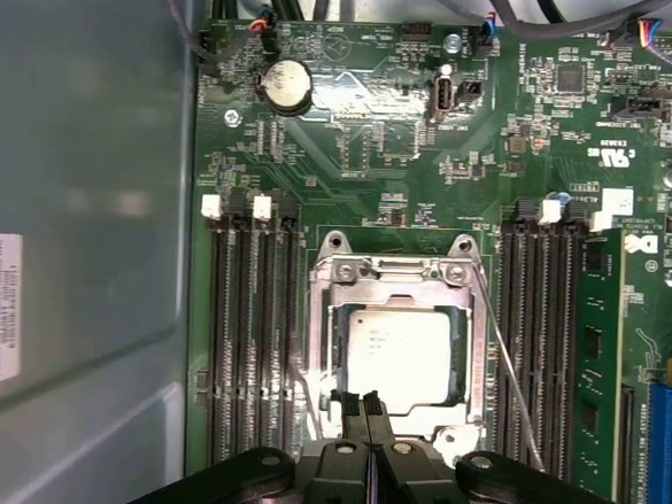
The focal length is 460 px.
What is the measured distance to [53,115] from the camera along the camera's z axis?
0.354 ft

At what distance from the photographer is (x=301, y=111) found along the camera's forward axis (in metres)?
0.200

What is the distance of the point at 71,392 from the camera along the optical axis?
0.117 m

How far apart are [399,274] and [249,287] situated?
64mm

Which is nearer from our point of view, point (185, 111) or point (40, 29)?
point (40, 29)

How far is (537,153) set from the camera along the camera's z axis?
0.199 m

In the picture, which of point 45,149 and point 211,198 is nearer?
point 45,149

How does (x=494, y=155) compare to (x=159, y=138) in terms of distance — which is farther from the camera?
(x=494, y=155)

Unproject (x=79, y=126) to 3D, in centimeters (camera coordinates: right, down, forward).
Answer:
(-6.7, -3.3, 11.9)

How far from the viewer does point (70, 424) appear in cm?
11.7

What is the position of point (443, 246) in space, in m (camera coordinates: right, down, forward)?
(0.047, -0.002, 0.199)

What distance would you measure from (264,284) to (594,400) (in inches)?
5.62

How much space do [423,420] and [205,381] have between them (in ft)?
0.314

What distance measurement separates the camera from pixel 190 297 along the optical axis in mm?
199

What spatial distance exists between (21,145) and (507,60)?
18.6 cm

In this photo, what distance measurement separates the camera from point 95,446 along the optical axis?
13.1cm

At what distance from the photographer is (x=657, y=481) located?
19.2cm

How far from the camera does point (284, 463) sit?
10.5cm

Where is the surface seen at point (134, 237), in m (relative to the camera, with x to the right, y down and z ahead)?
(-0.067, -0.005, 0.152)

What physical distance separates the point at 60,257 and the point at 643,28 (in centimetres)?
22.3

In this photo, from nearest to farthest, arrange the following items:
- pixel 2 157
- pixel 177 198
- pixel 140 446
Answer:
pixel 2 157 < pixel 140 446 < pixel 177 198

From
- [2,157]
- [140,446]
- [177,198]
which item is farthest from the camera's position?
[177,198]
